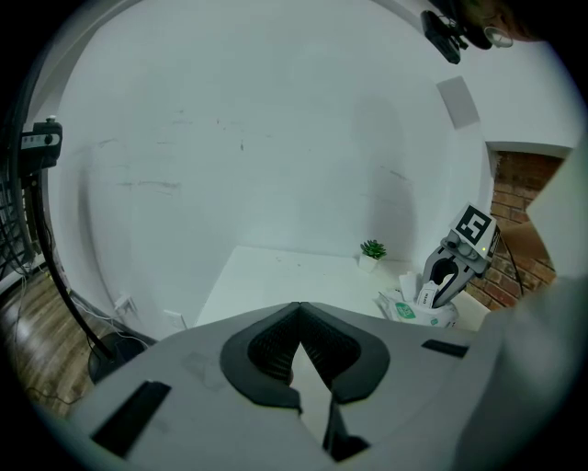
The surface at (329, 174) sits 33.8 cm from the camera.
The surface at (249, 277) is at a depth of 24.3 cm.
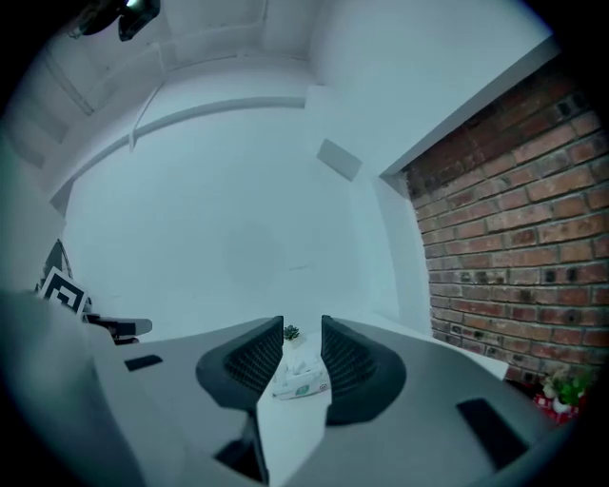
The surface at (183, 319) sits 47.4 cm from the camera.
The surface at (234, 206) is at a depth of 58.6 cm.
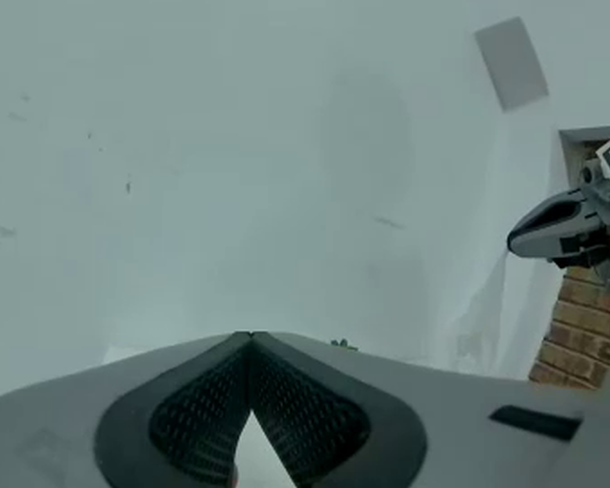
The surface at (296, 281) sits 46.6 cm from the camera.
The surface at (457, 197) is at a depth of 62.0 cm.
